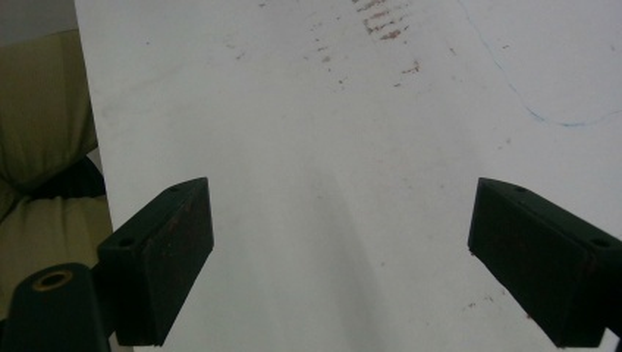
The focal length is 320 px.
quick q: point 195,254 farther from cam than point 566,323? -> Yes
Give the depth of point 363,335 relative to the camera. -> Approximately 0.191 m
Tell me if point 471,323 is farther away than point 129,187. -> No
